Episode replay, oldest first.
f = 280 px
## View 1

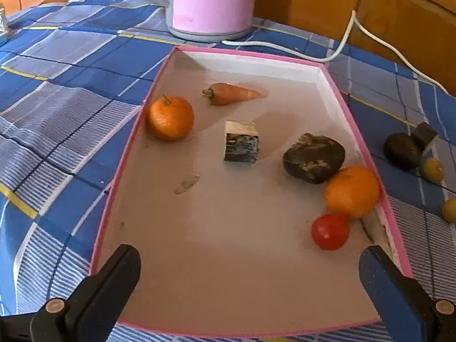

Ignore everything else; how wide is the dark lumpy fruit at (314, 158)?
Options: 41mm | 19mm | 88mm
41mm
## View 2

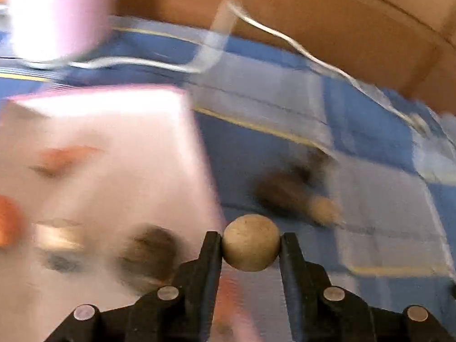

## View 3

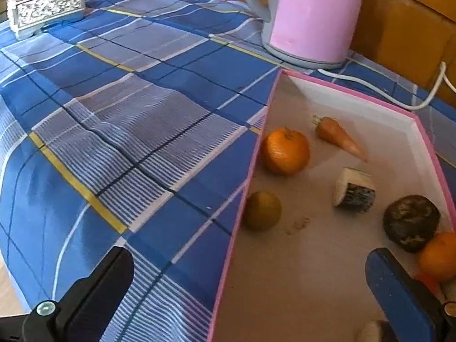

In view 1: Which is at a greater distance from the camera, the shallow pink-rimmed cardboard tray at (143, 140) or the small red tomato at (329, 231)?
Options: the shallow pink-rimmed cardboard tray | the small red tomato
the shallow pink-rimmed cardboard tray
